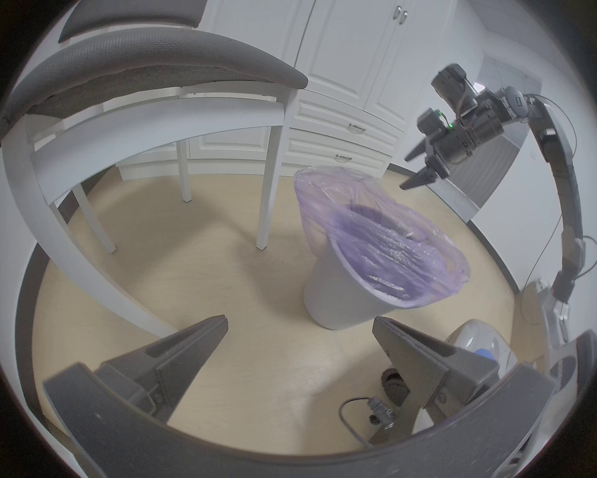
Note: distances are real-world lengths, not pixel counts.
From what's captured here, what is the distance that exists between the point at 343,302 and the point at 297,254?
0.275 meters

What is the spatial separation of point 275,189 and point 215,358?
390mm

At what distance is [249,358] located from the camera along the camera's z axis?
28.5 centimetres

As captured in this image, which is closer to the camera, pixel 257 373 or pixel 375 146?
pixel 257 373

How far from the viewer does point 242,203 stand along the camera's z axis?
615 mm

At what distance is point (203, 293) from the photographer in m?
0.350

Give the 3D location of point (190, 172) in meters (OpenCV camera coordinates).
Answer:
(-0.528, -0.328, 0.660)

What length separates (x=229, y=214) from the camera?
1.826 ft

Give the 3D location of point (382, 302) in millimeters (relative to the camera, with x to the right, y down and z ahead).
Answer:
(115, 85, 196)

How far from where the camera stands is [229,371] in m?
0.255

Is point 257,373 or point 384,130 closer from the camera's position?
point 257,373

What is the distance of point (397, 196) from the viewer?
1.151 meters

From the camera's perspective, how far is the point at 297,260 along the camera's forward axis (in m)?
0.497

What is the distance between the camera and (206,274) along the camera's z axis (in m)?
0.385

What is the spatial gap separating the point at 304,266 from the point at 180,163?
20.88 inches

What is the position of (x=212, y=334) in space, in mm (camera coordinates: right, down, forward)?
(-47, 51, 73)

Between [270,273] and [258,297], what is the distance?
78mm

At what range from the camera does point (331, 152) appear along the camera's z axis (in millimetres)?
802

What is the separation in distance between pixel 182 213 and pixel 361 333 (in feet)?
2.282

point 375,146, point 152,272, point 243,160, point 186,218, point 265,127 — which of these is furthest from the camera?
point 375,146

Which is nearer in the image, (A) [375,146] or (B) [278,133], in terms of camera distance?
(B) [278,133]

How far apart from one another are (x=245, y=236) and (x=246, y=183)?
1.113 ft

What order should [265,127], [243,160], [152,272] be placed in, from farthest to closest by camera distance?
1. [243,160]
2. [265,127]
3. [152,272]
